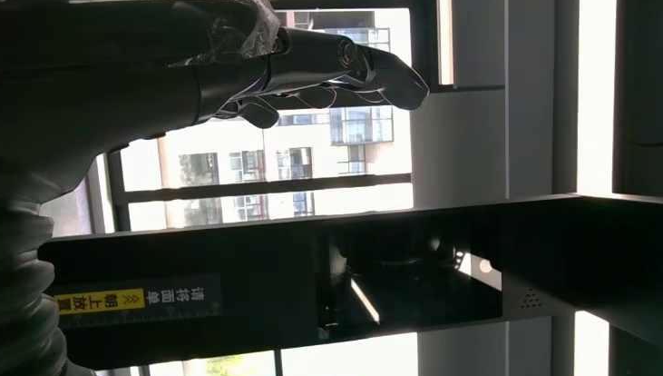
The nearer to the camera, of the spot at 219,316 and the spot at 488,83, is the spot at 219,316.
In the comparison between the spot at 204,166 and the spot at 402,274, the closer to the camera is the spot at 402,274.
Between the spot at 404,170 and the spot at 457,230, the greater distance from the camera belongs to the spot at 404,170.
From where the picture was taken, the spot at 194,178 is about 9.0 ft away.
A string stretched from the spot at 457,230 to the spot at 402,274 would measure 0.3 ft.
